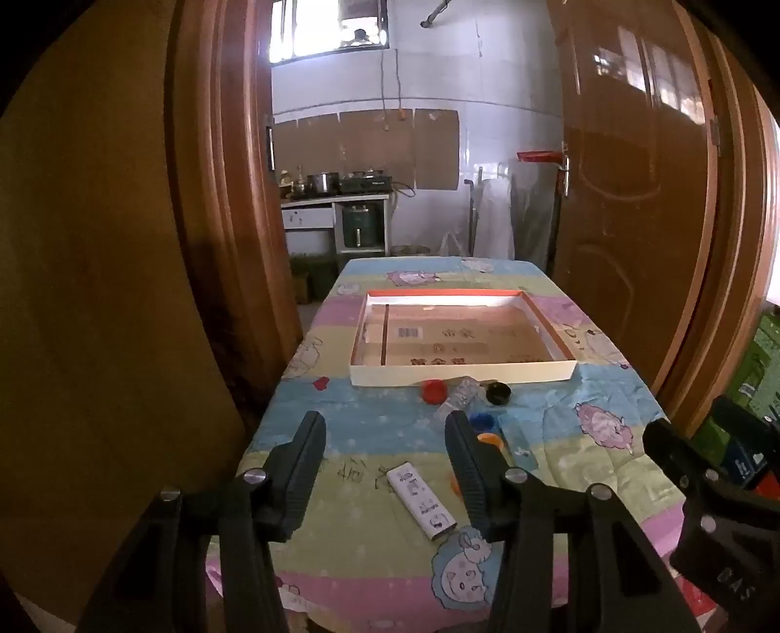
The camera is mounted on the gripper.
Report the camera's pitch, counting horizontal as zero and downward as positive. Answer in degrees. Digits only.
28
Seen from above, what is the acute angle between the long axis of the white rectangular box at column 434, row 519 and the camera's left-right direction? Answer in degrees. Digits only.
60
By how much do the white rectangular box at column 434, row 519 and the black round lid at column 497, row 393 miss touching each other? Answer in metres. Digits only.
0.135
